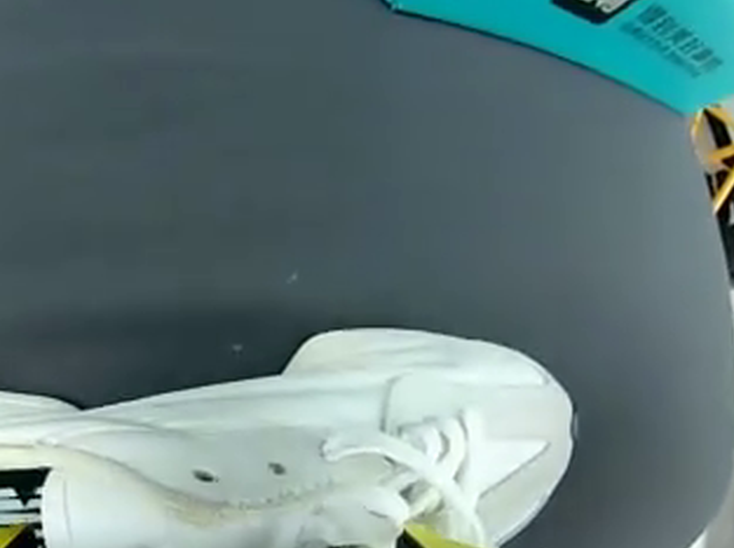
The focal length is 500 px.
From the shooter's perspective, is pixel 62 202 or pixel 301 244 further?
pixel 301 244

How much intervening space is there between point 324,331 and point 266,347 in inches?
1.05

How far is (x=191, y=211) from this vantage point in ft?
0.633

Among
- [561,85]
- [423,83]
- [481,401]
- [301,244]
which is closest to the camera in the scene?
[481,401]

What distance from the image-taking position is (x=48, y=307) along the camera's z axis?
15.9 centimetres

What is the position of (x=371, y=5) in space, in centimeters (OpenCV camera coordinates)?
(1.4, -15.8, 26.6)

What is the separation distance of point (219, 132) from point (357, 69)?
0.087 m

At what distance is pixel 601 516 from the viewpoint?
277mm

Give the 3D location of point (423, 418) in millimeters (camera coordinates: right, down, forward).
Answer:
(18, 42, 146)

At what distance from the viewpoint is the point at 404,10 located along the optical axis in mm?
273

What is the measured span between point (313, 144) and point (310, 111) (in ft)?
0.059

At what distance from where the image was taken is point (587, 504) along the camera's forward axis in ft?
0.888

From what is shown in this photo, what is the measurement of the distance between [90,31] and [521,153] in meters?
0.243

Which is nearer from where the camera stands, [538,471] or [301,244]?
[538,471]

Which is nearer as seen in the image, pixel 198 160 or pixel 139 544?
pixel 139 544

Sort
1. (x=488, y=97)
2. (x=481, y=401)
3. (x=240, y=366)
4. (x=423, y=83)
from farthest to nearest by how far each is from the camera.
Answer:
(x=488, y=97) → (x=423, y=83) → (x=240, y=366) → (x=481, y=401)

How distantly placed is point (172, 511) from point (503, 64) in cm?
31.9

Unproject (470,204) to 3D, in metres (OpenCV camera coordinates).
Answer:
(0.056, -0.037, 0.260)

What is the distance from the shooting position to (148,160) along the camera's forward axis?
0.189 metres

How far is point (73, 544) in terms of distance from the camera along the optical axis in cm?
7.6

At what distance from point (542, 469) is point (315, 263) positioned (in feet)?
0.417

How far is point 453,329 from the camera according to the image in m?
0.239

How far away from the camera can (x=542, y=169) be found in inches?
11.66
